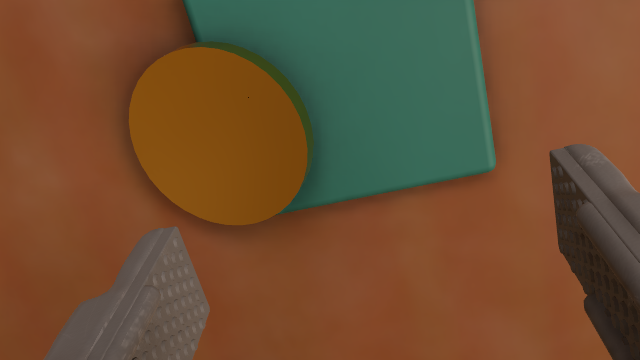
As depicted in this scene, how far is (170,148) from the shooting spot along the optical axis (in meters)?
0.226

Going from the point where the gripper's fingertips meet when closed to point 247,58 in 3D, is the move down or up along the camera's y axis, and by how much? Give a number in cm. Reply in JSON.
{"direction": "up", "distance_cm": 5.6}

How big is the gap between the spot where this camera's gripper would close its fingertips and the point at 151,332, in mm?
58

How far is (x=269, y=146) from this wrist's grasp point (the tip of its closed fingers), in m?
0.073

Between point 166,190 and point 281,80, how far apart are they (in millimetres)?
70

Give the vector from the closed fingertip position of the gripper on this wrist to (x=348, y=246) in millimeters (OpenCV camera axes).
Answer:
(0, 14, 101)

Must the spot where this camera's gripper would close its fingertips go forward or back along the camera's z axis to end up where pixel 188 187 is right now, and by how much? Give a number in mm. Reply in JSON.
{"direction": "forward", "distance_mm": 80}

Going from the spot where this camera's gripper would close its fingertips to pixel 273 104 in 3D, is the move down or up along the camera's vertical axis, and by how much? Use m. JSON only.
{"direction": "up", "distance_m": 0.041}

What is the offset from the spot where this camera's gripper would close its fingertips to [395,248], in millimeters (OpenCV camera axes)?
(21, 15, 100)

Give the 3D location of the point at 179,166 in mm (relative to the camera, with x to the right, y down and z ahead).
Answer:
(-55, -5, 229)

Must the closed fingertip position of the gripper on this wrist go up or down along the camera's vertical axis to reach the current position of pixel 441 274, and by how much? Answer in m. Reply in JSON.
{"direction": "down", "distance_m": 0.027}

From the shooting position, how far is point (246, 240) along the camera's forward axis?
25.4cm

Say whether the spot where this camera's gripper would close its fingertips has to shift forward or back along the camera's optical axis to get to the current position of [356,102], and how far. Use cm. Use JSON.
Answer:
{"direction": "forward", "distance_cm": 6.5}

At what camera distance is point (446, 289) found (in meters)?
0.259

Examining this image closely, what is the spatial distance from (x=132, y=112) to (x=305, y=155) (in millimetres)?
69

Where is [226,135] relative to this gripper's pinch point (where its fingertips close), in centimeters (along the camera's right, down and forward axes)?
(-4.6, -3.1, 6.4)

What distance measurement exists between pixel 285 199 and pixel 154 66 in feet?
0.223

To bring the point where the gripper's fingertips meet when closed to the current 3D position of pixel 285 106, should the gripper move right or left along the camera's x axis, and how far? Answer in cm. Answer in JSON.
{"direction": "left", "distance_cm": 2.4}

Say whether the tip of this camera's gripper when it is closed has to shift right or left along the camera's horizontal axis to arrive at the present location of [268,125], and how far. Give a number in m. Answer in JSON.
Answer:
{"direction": "left", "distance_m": 0.030}

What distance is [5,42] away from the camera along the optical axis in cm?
22.4
